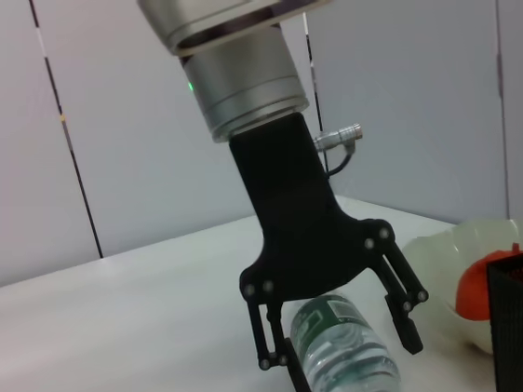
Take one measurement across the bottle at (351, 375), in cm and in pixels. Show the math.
True size ≈ 5.5 cm
Endpoints: (312, 390), (393, 361)
Size in pixels = √((393 - 312)² + (390 - 361)²) = 86 px
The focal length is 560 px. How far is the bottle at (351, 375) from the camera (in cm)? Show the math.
Distance from the camera = focal length × true size / size in pixels = 560 × 5.5 / 86 = 35.8 cm
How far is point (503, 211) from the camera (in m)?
0.670
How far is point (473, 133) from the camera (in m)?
0.679
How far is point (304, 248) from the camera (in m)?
0.314
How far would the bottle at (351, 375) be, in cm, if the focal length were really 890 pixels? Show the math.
Distance from the camera = focal length × true size / size in pixels = 890 × 5.5 / 86 = 56.9 cm
